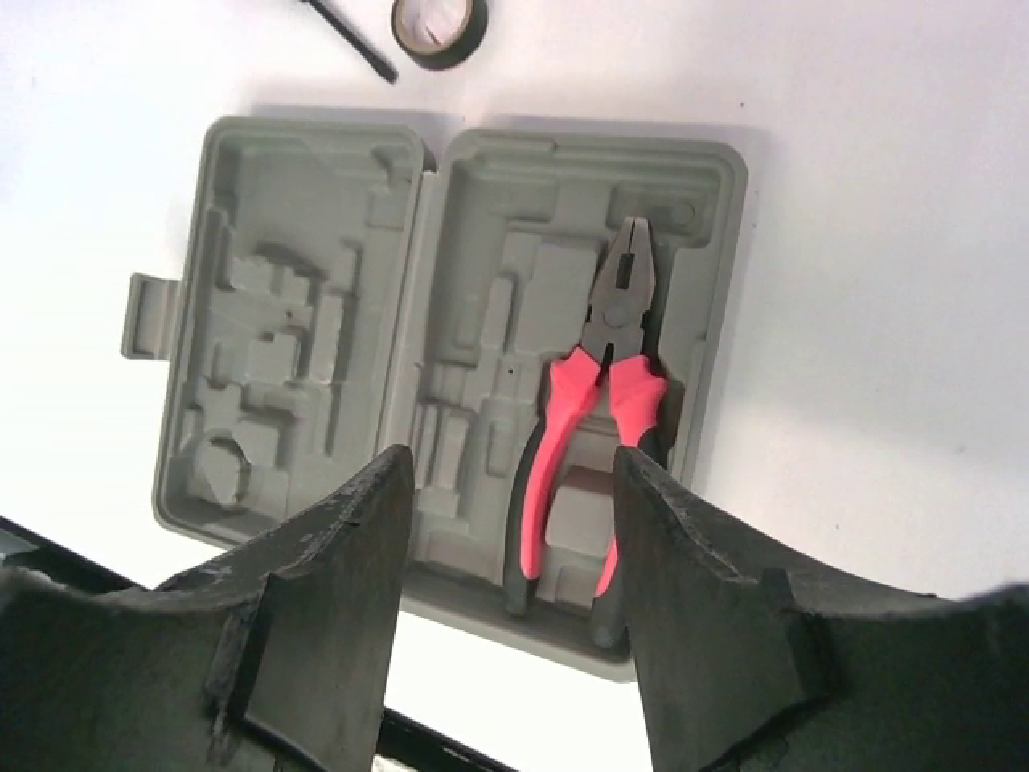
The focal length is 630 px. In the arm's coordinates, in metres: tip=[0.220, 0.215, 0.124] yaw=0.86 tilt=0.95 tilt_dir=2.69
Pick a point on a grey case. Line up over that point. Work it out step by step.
Grey case: pixel (370, 301)
Spot straight below the gripper: (605, 431)
Gap right in the picture: about -0.108 m
Gap up in the picture: about 0.057 m
Picture right, in the arm's axes = (cos(yaw), sin(yaw)) = (cos(0.86), sin(0.86)) = (0.652, 0.758)
Picture up, in the arm's axes = (-sin(yaw), cos(yaw)) = (-0.758, 0.652)
Move = gap right * picture right + gap up * picture up = -0.108 * (0.652, 0.758) + 0.057 * (-0.758, 0.652) = (-0.114, -0.045) m
Target = tip + move = (0.220, 0.215) + (-0.114, -0.045) = (0.106, 0.170) m
Length of the move = sqrt((-0.114)^2 + (-0.045)^2) = 0.123 m
Lined up to begin with (within 0.02 m)? 0.123 >= 0.02, so no
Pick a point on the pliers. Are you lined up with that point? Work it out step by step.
Pliers: pixel (608, 349)
Spot straight below the gripper: (605, 431)
Gap right in the picture: about 0.003 m
Gap up in the picture: about 0.032 m
Picture right, in the arm's axes = (cos(yaw), sin(yaw)) = (cos(0.86), sin(0.86)) = (0.652, 0.758)
Picture up, in the arm's axes = (-sin(yaw), cos(yaw)) = (-0.758, 0.652)
Move = gap right * picture right + gap up * picture up = 0.003 * (0.652, 0.758) + 0.032 * (-0.758, 0.652) = (-0.022, 0.023) m
Target = tip + move = (0.220, 0.215) + (-0.022, 0.023) = (0.198, 0.238) m
Length of the move = sqrt((-0.022)^2 + 0.023^2) = 0.032 m
Lined up (within 0.02 m)? 0.032 >= 0.02, so no
